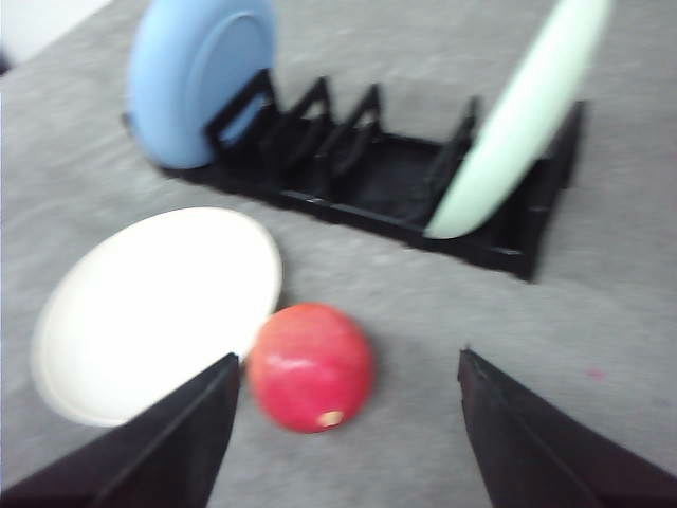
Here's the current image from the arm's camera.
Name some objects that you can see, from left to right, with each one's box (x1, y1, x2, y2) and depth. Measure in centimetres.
1. white plate: [32, 207, 281, 425], 42.1 cm
2. blue plate: [127, 0, 275, 169], 37.1 cm
3. black dish rack: [162, 70, 587, 282], 45.7 cm
4. red apple: [246, 303, 373, 433], 27.4 cm

